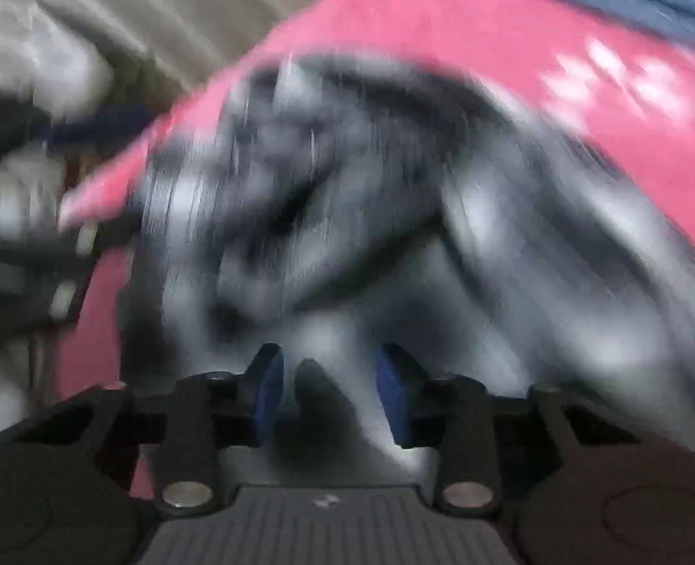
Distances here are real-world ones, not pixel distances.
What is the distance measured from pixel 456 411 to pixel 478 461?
0.057 ft

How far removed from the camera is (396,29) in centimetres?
23.6

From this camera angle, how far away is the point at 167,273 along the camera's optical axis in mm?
202

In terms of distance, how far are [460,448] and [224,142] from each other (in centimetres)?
20.0

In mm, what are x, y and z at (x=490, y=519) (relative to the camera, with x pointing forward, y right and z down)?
(58, 20, 32)

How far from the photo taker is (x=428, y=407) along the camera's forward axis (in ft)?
0.31

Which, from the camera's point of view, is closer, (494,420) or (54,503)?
(54,503)

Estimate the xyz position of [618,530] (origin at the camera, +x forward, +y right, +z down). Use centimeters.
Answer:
(4.9, 3.6, 3.2)

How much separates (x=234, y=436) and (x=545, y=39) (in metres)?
0.20

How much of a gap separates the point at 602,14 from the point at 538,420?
18.9 centimetres

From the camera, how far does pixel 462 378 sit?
0.10 m

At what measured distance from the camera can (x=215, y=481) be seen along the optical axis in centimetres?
6.3

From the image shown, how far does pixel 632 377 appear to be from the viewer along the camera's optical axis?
0.11 m

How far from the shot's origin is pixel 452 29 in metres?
0.21

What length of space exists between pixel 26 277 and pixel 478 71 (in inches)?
8.22

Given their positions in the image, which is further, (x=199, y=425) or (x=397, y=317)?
(x=397, y=317)

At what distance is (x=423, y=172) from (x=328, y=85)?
7.8 centimetres

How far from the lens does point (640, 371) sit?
11.1 cm

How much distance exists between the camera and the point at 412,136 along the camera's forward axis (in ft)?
0.58

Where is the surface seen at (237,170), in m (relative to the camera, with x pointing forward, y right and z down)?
(0.214, -0.051, -0.052)

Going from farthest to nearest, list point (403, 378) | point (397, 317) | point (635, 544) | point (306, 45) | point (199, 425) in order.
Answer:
point (306, 45)
point (397, 317)
point (403, 378)
point (199, 425)
point (635, 544)

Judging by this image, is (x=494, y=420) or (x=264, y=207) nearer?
(x=494, y=420)

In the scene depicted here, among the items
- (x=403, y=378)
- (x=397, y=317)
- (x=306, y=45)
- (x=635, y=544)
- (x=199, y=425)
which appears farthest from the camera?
(x=306, y=45)
